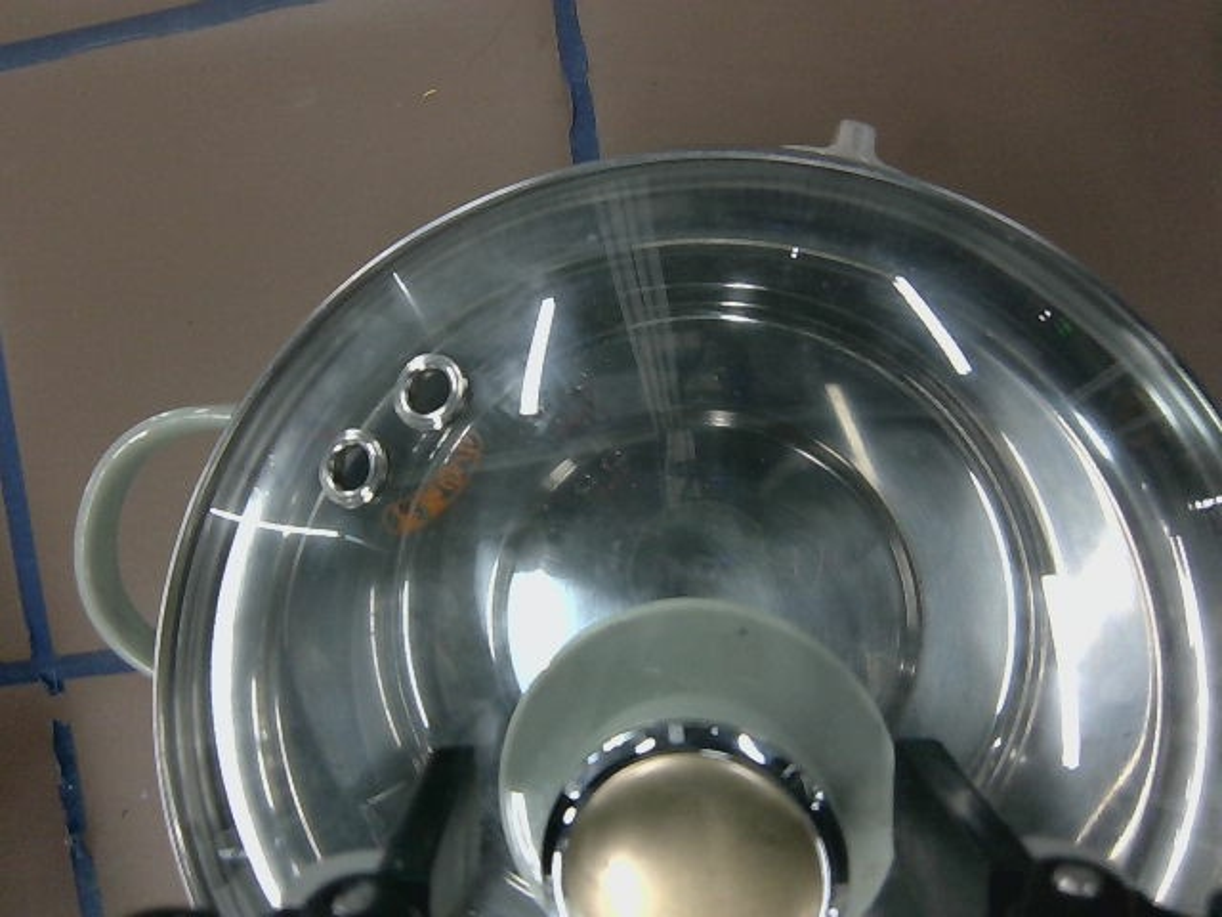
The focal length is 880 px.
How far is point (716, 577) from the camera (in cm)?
26.3
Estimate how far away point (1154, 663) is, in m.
0.18
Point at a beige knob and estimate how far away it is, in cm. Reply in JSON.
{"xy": [690, 831], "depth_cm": 13.4}
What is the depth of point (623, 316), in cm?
22.0
